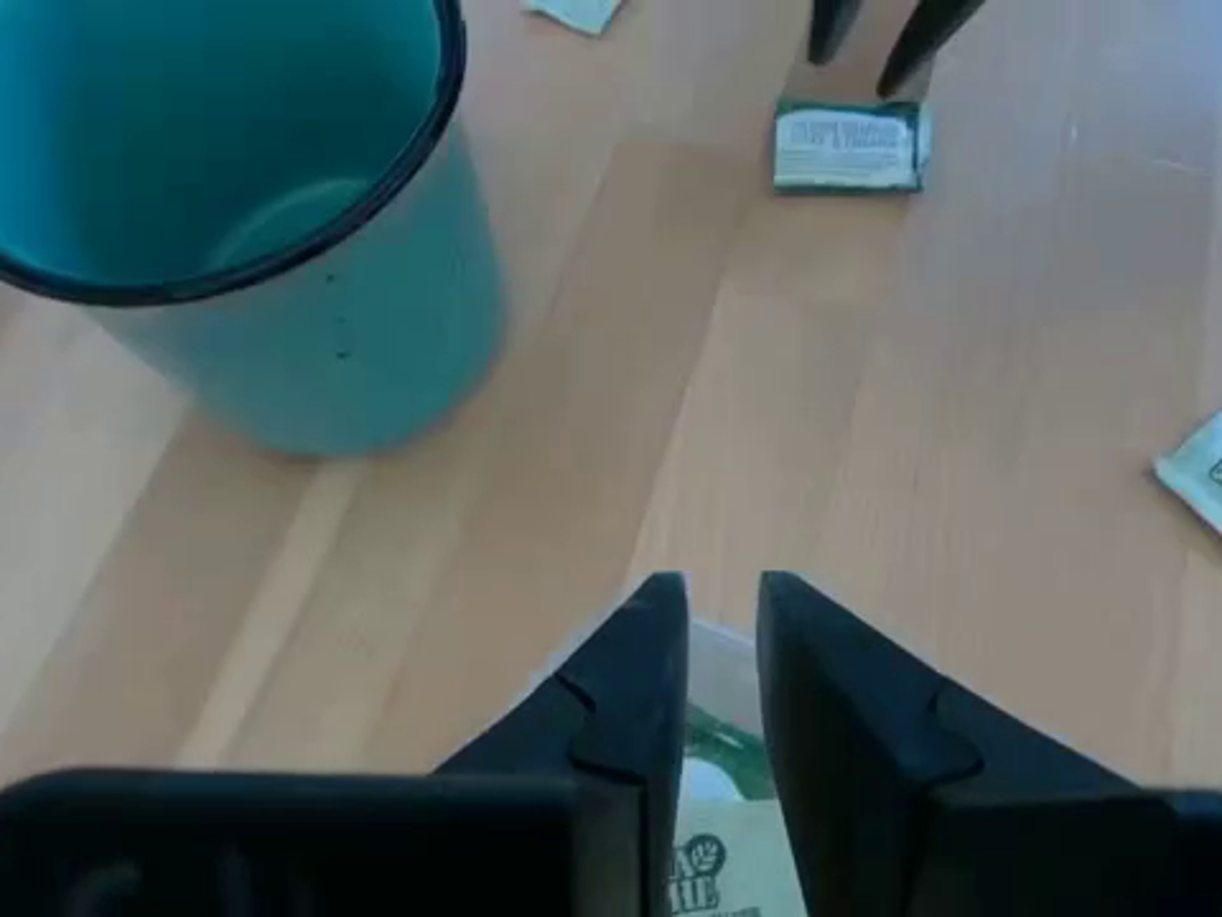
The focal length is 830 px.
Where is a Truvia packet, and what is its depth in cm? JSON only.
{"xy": [851, 149], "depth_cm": 27.0}
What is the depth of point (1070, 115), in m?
0.272
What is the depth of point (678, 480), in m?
0.229
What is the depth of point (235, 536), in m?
0.228
